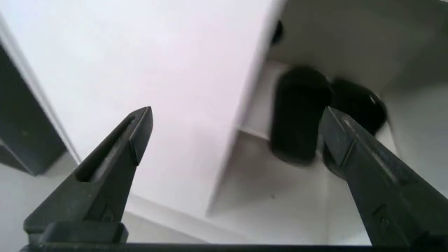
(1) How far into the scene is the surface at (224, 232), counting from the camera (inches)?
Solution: About 14.9 in from the camera.
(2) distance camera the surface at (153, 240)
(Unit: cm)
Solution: Somewhere near 37.2 cm.
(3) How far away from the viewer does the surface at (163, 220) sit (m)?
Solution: Roughly 0.377 m.
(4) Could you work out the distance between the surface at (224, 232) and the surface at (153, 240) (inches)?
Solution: About 4.6 in.
